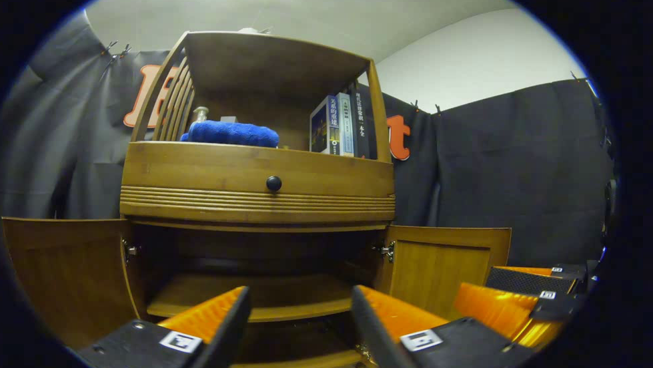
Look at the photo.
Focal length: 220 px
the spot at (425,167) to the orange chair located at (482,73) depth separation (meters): not visible
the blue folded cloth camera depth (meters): 0.365
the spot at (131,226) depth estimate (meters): 0.251
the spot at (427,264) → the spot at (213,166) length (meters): 0.411
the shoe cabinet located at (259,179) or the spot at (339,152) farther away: spot at (339,152)
